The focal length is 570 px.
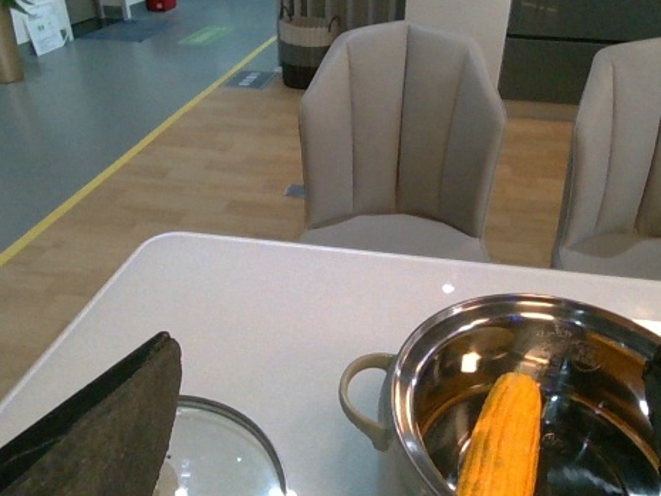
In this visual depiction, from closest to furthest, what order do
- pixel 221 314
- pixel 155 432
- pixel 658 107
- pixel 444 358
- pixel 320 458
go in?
1. pixel 155 432
2. pixel 444 358
3. pixel 320 458
4. pixel 221 314
5. pixel 658 107

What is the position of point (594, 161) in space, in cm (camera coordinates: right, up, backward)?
(59.4, 19.5, -124.1)

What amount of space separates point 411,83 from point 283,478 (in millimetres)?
1070

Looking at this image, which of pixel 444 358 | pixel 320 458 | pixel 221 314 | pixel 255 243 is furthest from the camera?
pixel 255 243

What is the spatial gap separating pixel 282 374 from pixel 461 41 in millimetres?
960

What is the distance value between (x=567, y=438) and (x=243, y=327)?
0.37m

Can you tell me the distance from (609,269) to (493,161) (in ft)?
1.19

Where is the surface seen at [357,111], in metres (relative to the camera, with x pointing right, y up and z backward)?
(0.067, 0.332, -1.378)

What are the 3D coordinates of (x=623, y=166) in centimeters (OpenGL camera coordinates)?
(67.8, 18.8, -127.5)

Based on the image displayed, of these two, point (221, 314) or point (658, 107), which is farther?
point (658, 107)

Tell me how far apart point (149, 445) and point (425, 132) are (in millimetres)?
1355

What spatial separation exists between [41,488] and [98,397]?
1.7cm

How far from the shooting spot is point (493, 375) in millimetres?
461

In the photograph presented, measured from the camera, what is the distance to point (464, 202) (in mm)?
1376

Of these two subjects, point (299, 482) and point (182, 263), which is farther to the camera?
point (182, 263)

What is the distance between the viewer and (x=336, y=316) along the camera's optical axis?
0.68 meters

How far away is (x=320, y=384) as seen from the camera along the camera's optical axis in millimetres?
585

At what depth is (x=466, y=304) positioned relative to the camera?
1.490 ft

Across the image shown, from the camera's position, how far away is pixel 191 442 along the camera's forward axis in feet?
1.69

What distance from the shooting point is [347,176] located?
56.73 inches

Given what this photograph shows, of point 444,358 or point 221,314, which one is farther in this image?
point 221,314

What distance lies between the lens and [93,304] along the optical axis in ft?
2.32

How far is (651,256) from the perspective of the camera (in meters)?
1.31
